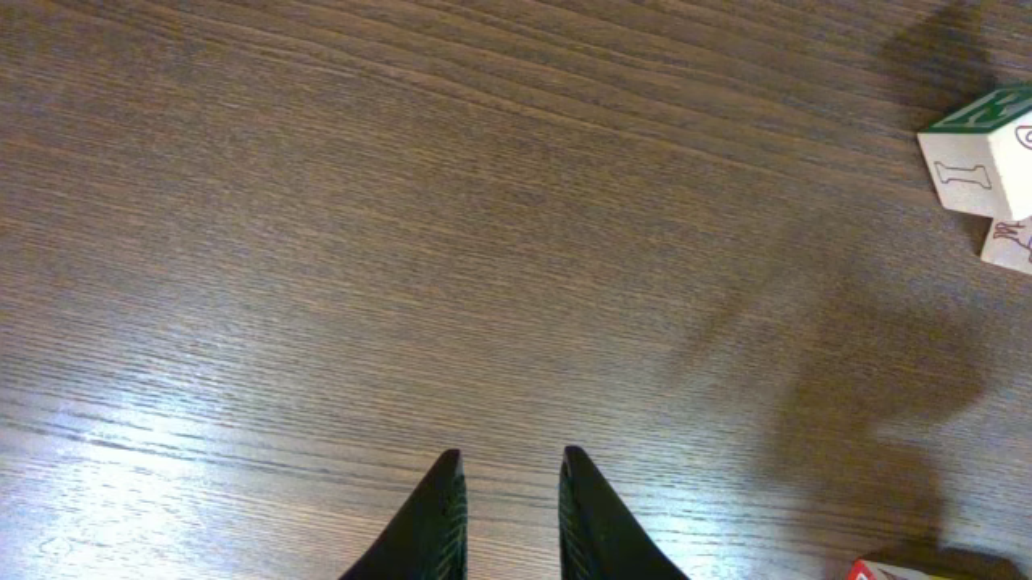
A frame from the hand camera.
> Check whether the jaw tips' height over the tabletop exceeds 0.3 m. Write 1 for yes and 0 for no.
0
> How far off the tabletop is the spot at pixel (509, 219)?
Its height is 0.000 m.
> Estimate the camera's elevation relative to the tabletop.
It's 0.188 m up.
